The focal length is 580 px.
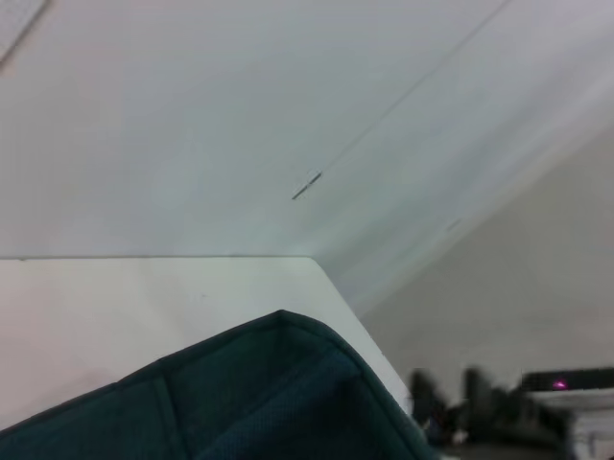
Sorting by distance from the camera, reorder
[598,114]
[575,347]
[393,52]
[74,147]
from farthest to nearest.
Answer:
[575,347] > [598,114] > [393,52] > [74,147]

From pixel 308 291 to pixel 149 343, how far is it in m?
0.32

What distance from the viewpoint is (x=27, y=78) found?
0.29m

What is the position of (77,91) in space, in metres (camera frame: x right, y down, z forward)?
(-0.119, -0.075, 0.313)

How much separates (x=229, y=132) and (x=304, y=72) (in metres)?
0.07

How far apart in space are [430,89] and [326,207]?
190 millimetres

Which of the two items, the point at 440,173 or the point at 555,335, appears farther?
the point at 555,335

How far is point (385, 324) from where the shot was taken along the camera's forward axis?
1594mm

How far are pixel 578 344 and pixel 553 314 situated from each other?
0.289 ft

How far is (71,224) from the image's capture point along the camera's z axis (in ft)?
1.38

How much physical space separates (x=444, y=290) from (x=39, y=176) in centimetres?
130.7

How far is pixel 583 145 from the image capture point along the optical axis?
140.5 centimetres

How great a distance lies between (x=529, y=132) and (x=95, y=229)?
2.404 feet

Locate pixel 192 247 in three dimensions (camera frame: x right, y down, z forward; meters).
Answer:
(-0.107, 0.015, 0.577)

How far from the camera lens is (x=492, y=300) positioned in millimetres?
1491

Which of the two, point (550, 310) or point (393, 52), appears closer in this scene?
point (393, 52)

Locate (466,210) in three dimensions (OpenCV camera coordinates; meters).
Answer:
(0.340, -0.046, 1.204)

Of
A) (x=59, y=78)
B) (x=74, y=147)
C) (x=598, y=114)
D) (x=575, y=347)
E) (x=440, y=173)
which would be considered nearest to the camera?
(x=59, y=78)

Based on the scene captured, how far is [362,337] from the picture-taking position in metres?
0.80

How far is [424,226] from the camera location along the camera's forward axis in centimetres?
109.9

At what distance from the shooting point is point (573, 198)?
4.683 feet

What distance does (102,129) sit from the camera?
0.35m

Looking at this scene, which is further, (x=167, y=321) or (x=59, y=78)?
(x=167, y=321)
